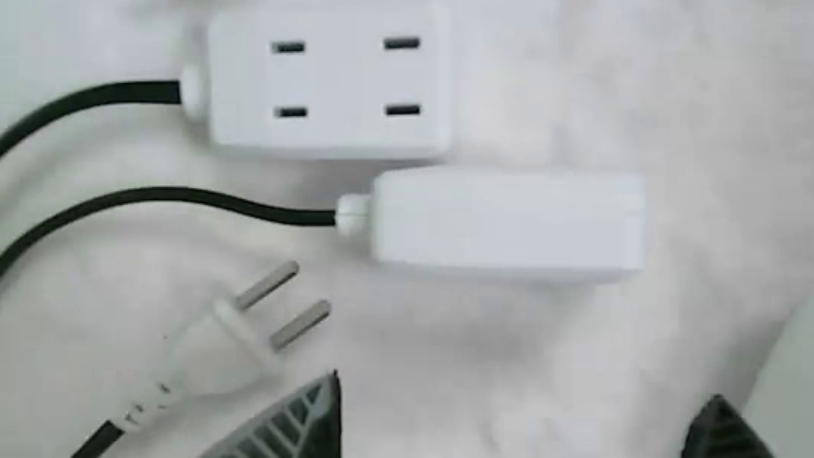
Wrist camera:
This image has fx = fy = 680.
Prompt: Can you estimate how wide the white outlet socket actually is?
[1] 7 mm
[2] 27 mm
[3] 52 mm
[4] 13 mm
Response: [2]

Prompt: Between the white outlet socket at pixel (328,98) and the loose two-prong plug at pixel (223,348), what's the distance?
[1] 53 mm
[2] 26 mm
Response: [1]

Prompt: How far into the scene is the loose two-prong plug, counting from the camera?
[1] 280 mm
[2] 401 mm
[3] 136 mm
[4] 195 mm
Response: [3]

